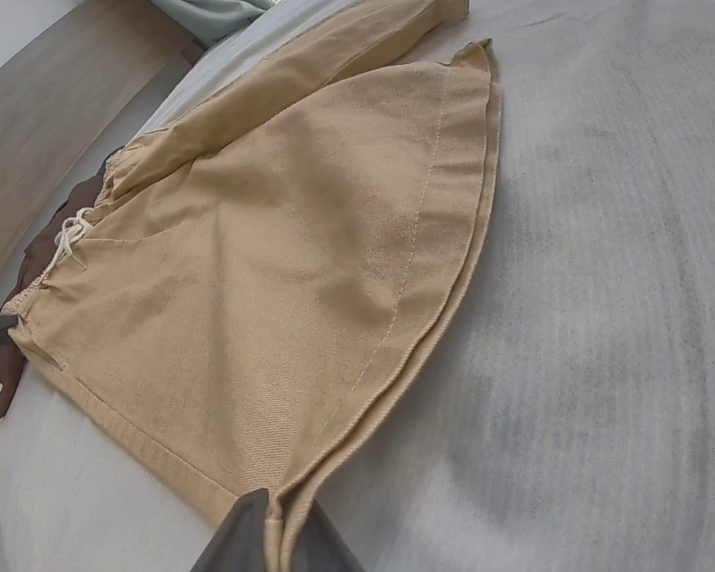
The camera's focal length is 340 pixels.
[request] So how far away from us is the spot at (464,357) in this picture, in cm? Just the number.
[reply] 9.3
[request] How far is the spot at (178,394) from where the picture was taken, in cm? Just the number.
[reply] 13.3
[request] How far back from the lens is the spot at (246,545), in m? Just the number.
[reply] 0.058
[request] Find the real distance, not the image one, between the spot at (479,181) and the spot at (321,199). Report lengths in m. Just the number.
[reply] 0.064
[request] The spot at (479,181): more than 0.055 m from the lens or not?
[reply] Yes
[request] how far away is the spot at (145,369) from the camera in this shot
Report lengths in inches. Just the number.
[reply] 6.0
